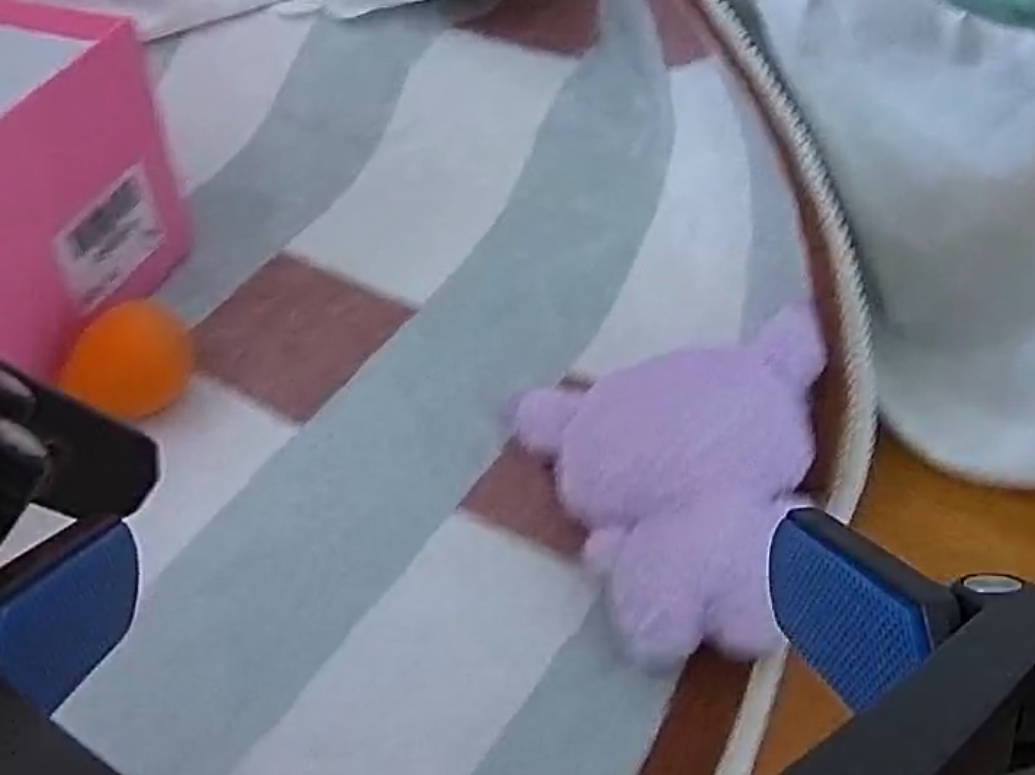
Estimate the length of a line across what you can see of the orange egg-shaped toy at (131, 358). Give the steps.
Physical span ~ 4.1 cm
Edge pixels: (81, 332), (185, 387)
Span in pixels = sqrt((185 - 81)**2 + (387 - 332)**2) = 118 px
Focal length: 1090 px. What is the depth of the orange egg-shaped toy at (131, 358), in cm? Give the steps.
Depth = focal length * physical span / span in pixels = 1090 * 4.1 / 118 = 37.9 cm
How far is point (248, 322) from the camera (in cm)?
40.8
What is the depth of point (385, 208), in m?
0.45
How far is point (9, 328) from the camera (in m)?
0.35
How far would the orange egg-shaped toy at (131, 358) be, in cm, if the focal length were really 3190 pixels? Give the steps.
Depth = focal length * physical span / span in pixels = 3190 * 4.1 / 118 = 110.8 cm
